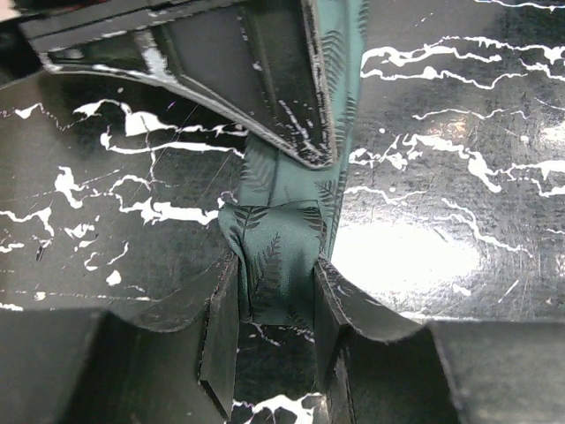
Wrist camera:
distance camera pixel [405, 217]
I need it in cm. The camera is 17.0 cm from pixel [405, 217].
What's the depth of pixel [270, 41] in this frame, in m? The depth is 0.123 m.
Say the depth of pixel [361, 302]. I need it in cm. About 9.0 cm from the camera.
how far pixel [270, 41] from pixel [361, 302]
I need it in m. Around 0.095 m.
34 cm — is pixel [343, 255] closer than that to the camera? yes
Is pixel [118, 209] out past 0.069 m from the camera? yes
